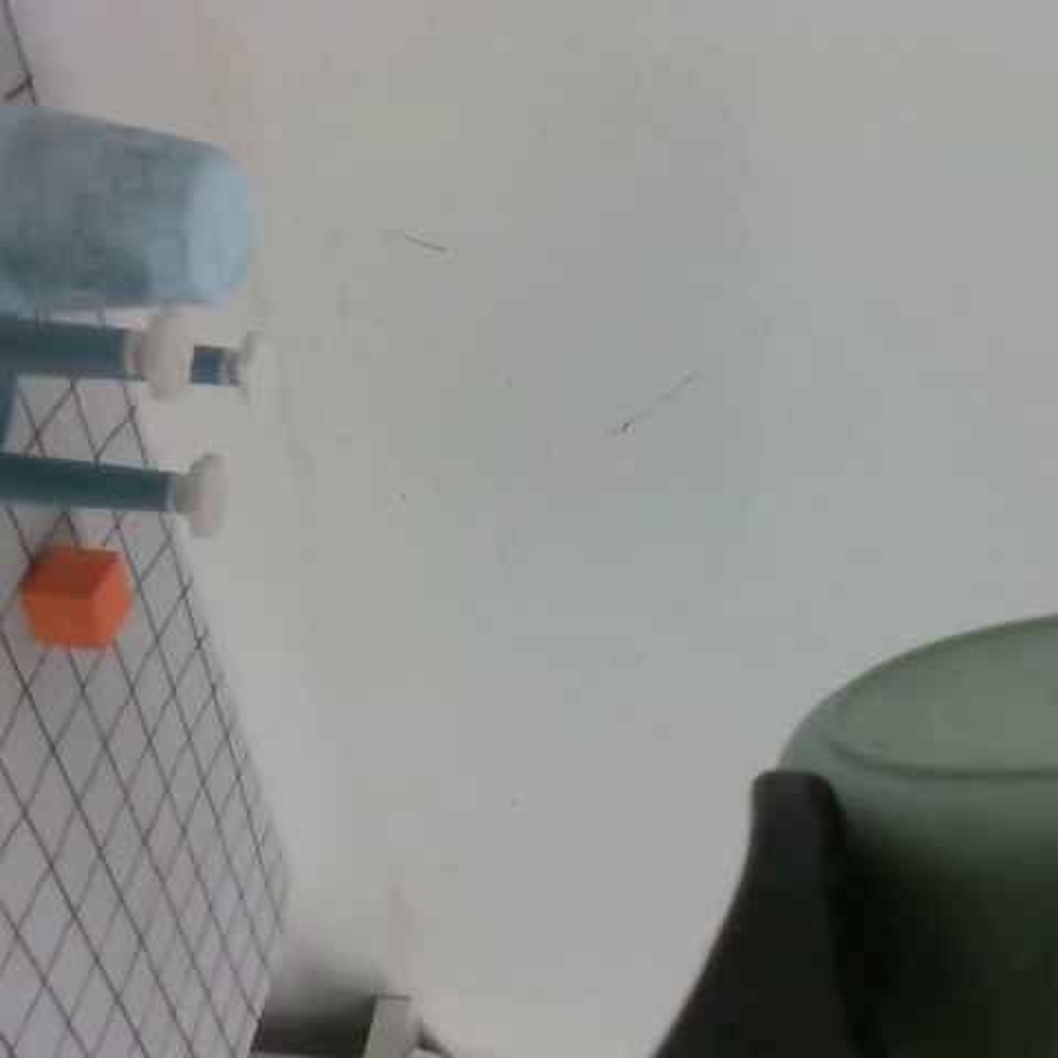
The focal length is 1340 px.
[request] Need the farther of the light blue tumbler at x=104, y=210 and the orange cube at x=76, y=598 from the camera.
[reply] orange cube
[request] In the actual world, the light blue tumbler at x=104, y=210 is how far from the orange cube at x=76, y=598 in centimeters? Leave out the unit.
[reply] 23.9
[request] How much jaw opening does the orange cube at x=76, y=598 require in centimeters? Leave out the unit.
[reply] 5.5
